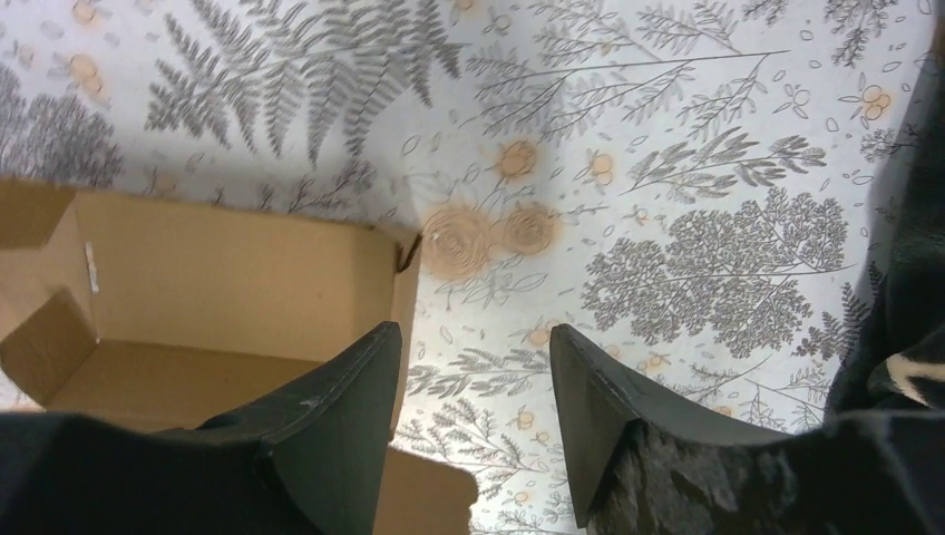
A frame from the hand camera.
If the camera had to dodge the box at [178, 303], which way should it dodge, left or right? right
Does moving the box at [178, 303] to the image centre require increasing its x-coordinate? yes
